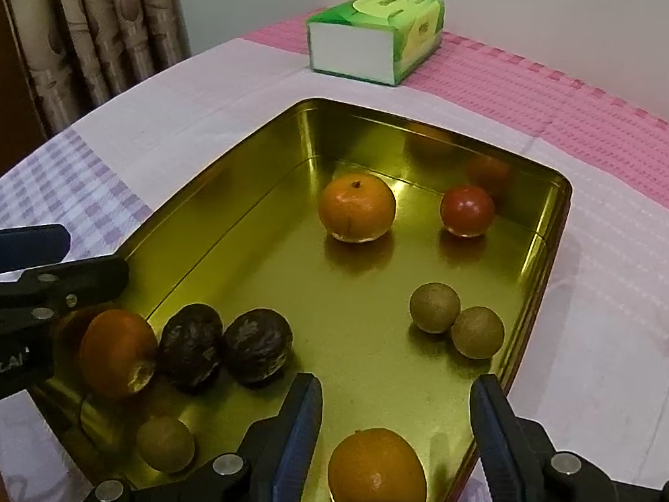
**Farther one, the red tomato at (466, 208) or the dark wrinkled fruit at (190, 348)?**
the red tomato

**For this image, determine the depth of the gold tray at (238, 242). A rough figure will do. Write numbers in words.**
two hundred twenty-nine millimetres

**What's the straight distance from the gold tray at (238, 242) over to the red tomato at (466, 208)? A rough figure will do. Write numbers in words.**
one hundred thirty-one millimetres

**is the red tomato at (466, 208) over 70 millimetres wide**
no

